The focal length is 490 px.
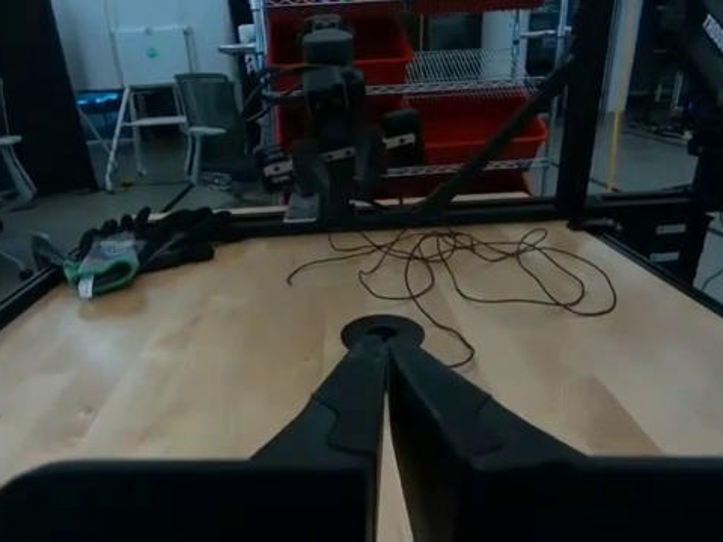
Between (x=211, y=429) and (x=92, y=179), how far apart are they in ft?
13.412

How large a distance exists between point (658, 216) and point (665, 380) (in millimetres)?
486

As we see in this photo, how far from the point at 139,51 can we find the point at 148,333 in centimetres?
434.2

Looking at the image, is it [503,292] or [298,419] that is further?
[503,292]

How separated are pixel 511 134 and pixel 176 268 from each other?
51.4 cm

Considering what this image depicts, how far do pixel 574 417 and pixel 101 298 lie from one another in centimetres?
51.8

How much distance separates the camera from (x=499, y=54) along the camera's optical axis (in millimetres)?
2297

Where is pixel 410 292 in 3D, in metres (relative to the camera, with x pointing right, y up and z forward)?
(0.054, -0.025, 0.552)

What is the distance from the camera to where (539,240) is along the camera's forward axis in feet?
2.285

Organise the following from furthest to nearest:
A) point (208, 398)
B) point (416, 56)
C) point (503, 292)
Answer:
point (416, 56)
point (503, 292)
point (208, 398)

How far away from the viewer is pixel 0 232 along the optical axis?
3069mm

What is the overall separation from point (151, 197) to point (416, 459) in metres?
3.992

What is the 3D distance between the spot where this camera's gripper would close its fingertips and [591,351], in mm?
379

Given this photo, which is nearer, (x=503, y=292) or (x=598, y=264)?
(x=503, y=292)

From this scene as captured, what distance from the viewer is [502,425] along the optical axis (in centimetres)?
6.6

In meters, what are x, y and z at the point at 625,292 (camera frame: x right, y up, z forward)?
(0.283, -0.024, 0.531)

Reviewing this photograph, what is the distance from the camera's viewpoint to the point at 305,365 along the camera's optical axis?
42.7 centimetres

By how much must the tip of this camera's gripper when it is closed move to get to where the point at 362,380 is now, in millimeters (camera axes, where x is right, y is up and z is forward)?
(-6, 2, -28)

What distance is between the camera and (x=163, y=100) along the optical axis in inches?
168.56

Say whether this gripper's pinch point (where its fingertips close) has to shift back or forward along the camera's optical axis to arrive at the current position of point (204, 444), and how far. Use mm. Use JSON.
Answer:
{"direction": "forward", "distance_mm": 228}

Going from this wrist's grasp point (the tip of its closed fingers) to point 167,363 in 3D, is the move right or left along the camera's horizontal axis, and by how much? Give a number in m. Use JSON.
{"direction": "left", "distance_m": 0.182}

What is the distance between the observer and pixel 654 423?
1.129ft

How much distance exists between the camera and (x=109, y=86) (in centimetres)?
406.3

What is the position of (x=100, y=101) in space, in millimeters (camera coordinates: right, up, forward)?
(-2226, 1442, 4051)

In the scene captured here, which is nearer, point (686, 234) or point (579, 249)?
point (579, 249)

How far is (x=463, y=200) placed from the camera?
2.734 feet

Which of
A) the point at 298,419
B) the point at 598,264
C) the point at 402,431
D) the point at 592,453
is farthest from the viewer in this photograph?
the point at 598,264
